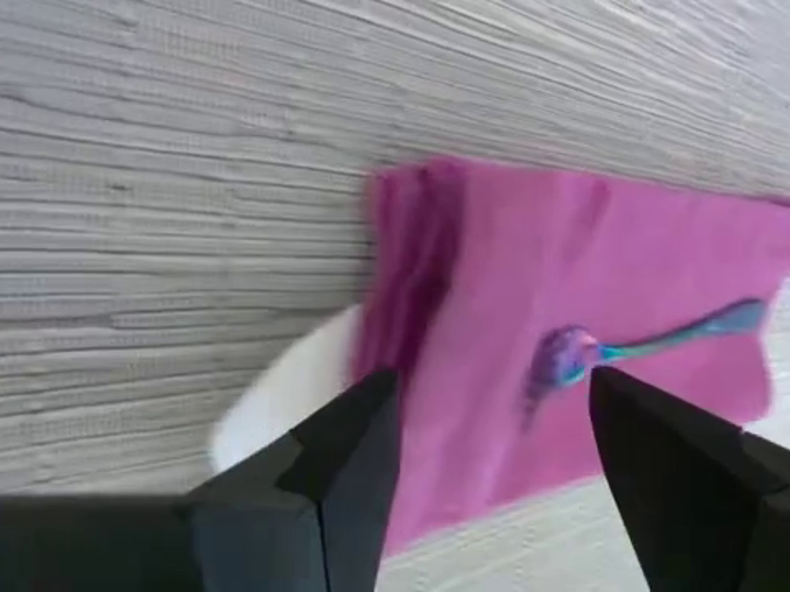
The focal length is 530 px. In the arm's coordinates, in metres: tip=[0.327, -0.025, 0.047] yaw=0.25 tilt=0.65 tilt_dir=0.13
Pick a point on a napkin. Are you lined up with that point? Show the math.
Napkin: pixel (586, 313)
Where the gripper would land if it went straight down: (400, 322)
Error right in the picture ≈ 0.071 m
Error up in the picture ≈ -0.016 m
Picture right, in the arm's axes = (cos(yaw), sin(yaw)) = (cos(0.25), sin(0.25)) = (0.969, 0.247)
Picture up, in the arm's axes = (-sin(yaw), cos(yaw)) = (-0.247, 0.969)
Move = error right × picture right + error up × picture up = 0.071 × (0.969, 0.247) + (-0.016) × (-0.247, 0.969) = (0.073, 0.002) m
Goal = tip + move = (0.327, -0.025) + (0.073, 0.002) = (0.400, -0.023) m
Distance to move = √(0.073² + 0.002²) = 0.073 m
Lined up (within 0.02 m)? 0.073 ≥ 0.02, so no
